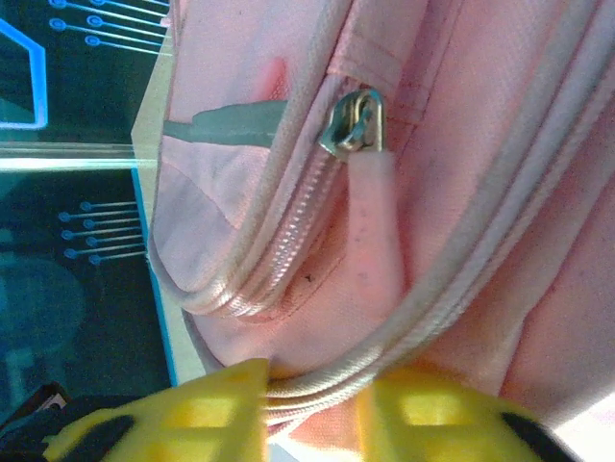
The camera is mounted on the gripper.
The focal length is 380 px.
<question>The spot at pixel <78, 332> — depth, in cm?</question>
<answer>69.5 centimeters</answer>
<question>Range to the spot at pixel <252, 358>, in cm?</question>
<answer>8.7 centimeters</answer>
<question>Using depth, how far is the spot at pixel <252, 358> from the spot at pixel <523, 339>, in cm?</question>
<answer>5.8 centimeters</answer>
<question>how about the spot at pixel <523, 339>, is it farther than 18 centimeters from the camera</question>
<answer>no</answer>
